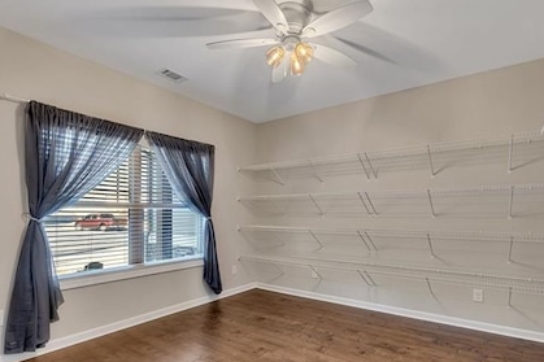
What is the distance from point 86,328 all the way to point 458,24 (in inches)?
158

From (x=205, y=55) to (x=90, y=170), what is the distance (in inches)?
57.2

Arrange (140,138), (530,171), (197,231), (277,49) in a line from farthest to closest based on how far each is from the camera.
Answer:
(197,231) → (140,138) → (530,171) → (277,49)

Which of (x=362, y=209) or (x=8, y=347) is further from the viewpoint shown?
(x=362, y=209)

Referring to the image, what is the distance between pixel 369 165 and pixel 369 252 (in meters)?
1.04

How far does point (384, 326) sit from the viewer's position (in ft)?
9.48

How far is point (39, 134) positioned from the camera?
2.69 meters

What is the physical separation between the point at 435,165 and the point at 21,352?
401cm

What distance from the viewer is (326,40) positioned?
2.46m

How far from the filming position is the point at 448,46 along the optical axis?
2527 millimetres

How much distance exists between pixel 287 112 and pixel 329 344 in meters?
3.01

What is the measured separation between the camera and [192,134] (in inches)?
156

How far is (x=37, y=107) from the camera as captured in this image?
2.70 m

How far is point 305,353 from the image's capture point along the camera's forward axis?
2408 millimetres

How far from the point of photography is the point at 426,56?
8.89 ft

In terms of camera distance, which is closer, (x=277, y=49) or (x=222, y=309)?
(x=277, y=49)

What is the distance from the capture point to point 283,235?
14.2ft

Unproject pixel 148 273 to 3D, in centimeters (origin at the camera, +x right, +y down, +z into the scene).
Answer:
(-130, 102, 338)

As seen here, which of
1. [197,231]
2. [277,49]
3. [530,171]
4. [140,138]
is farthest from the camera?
[197,231]

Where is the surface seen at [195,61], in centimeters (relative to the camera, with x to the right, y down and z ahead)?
(-68, -108, 304)

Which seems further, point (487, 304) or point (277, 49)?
point (487, 304)

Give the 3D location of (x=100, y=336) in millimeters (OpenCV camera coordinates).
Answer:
(-1569, 1471, 2908)

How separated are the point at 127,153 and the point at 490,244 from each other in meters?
3.65
